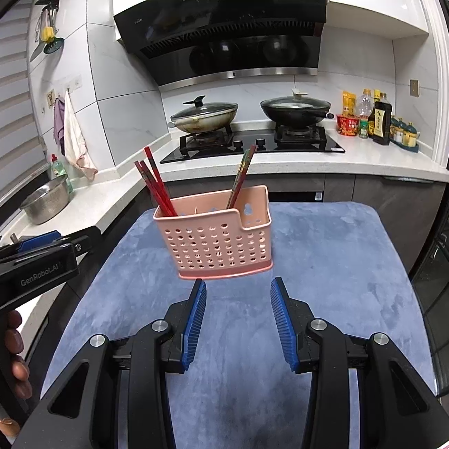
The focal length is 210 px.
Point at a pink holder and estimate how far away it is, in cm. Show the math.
Position in the image: (209, 242)
Edges: (165, 242), (270, 227)
Size in pixels = sqrt((270 - 165)^2 + (242 - 227)^2) = 106 px
Physical size: about 17.9 cm
Distance = focal length * physical size / size in pixels = 210 * 17.9 / 106 = 35.5 cm
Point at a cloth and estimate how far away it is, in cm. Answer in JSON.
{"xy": [76, 155], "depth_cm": 64.7}
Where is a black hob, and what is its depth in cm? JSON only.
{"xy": [224, 142], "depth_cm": 91.1}
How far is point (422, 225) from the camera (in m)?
0.745
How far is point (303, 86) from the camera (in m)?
0.955
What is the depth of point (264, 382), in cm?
24.1
